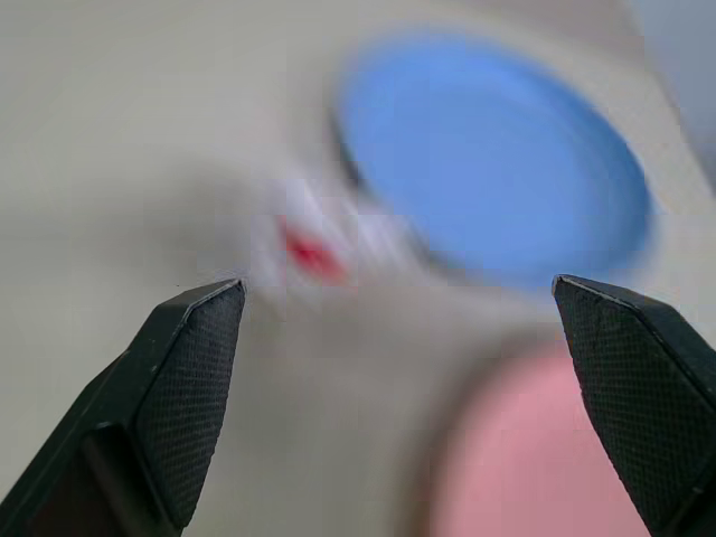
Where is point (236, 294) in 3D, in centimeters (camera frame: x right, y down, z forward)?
(-2.6, 0.6, 9.9)

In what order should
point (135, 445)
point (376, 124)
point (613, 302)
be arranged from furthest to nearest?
point (376, 124) > point (613, 302) > point (135, 445)

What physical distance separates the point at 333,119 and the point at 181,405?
230 millimetres

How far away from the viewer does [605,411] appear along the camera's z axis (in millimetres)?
81

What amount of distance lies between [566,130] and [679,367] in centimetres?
30.9

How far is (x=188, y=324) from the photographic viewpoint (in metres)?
0.073

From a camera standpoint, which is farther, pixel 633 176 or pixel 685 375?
pixel 633 176

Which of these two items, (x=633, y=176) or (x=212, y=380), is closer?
(x=212, y=380)

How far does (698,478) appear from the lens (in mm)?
61

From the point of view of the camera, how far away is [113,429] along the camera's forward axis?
5.7 centimetres

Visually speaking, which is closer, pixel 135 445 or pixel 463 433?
pixel 135 445

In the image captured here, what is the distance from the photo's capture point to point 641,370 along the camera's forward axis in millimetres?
71

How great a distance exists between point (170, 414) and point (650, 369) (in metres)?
0.074

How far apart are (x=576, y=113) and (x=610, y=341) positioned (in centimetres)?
30.2

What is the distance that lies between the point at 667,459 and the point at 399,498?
11.4 centimetres

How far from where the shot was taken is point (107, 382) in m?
0.062

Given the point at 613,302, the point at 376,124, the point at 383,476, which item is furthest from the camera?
the point at 376,124

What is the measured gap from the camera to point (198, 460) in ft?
0.242

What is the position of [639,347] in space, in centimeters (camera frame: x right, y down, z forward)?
(4.6, 1.3, 7.2)

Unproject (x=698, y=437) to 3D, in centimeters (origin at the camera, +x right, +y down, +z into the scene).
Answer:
(4.7, 2.3, 6.0)

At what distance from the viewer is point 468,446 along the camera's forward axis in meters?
0.176

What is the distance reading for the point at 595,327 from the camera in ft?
0.279
